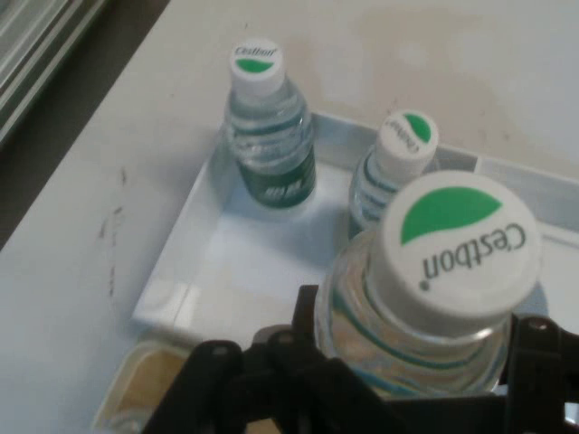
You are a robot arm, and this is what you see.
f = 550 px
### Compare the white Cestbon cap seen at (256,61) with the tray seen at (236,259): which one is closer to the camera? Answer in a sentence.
Checking the white Cestbon cap seen at (256,61) against the tray seen at (236,259), the one with less depth is the white Cestbon cap.

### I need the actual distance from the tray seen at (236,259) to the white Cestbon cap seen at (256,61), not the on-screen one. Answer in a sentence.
The white Cestbon cap seen at (256,61) lies at a distance from the tray seen at (236,259) of about 20.0 cm.

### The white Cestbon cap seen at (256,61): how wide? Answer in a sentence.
Side to side, the width of the white Cestbon cap seen at (256,61) is about 3.1 cm.

